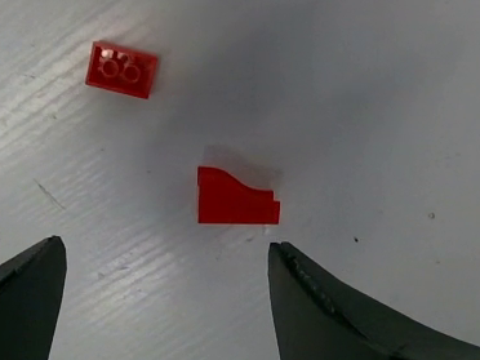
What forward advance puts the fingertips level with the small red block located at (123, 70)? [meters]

Roughly 0.069 m ahead of the tips.

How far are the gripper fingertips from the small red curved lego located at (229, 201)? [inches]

About 2.2 in from the small red curved lego located at (229, 201).

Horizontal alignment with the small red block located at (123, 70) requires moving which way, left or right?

Left, as far as I can tell.

